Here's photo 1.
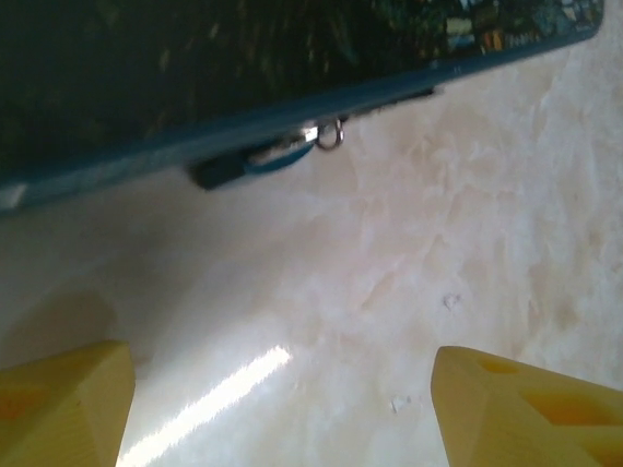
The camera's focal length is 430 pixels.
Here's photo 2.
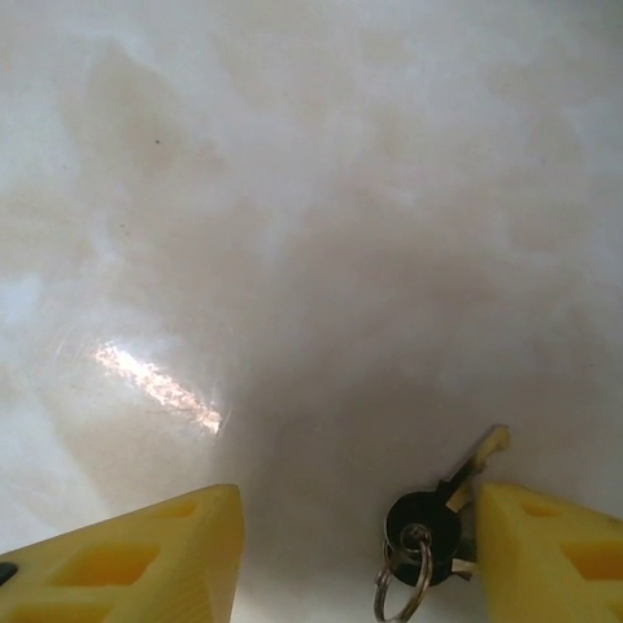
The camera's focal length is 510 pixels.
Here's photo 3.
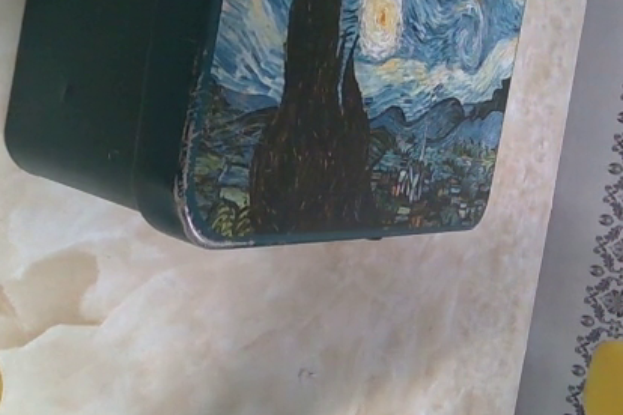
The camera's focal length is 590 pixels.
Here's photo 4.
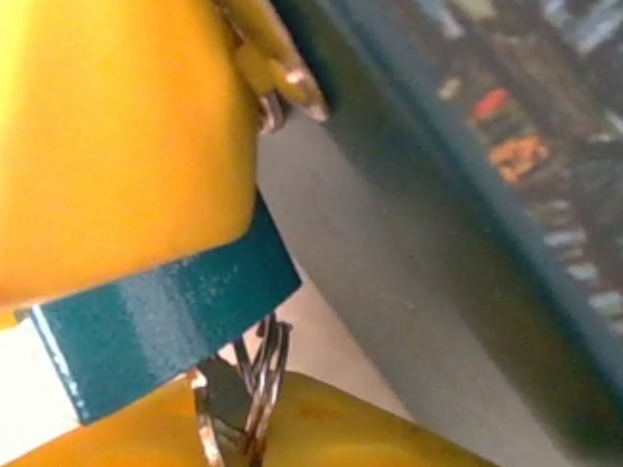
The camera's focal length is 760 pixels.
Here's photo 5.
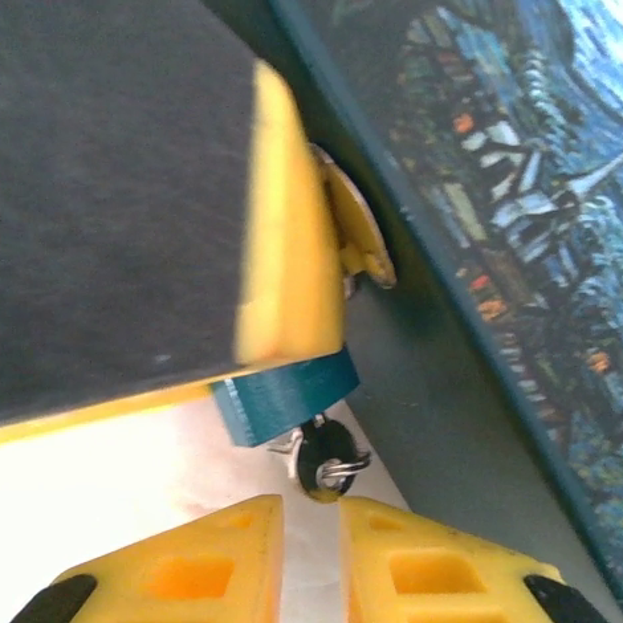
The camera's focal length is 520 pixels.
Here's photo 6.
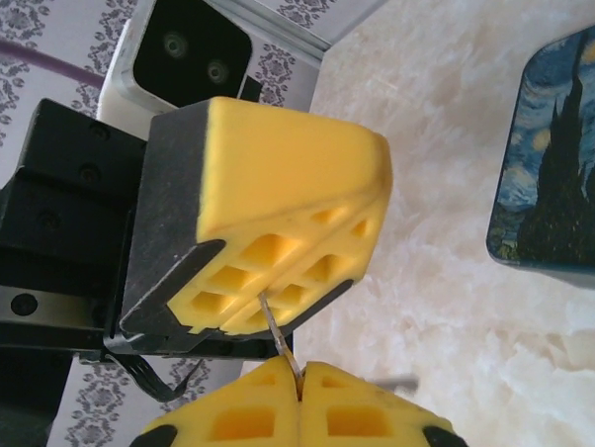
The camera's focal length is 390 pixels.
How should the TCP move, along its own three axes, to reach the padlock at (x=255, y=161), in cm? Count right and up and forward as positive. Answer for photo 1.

[-0.7, 3.7, 2.9]

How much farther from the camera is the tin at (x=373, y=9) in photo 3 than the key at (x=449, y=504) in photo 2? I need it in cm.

6.1

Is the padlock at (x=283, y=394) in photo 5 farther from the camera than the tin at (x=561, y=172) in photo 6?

No.

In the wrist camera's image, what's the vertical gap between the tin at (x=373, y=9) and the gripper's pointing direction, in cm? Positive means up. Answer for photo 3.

3.7

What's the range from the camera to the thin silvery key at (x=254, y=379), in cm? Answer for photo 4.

7.7

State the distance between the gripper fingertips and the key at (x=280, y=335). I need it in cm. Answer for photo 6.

1.2

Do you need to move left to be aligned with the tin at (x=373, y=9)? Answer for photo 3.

No.

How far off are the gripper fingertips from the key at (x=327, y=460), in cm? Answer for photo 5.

1.1

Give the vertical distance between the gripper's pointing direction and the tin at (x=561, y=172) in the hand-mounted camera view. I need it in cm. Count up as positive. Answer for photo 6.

1.8

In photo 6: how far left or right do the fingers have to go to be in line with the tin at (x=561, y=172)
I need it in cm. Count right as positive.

13.0

